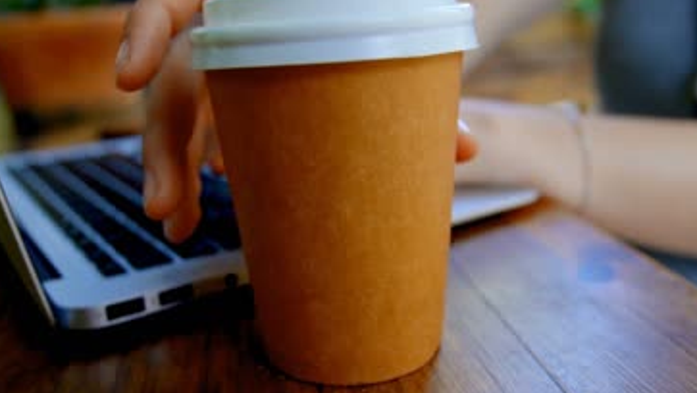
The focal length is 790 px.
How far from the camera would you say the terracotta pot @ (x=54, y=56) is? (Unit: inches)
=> 41
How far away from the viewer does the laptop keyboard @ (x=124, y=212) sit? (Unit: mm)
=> 319
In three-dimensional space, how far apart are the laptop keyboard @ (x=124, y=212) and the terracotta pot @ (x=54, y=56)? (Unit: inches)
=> 31
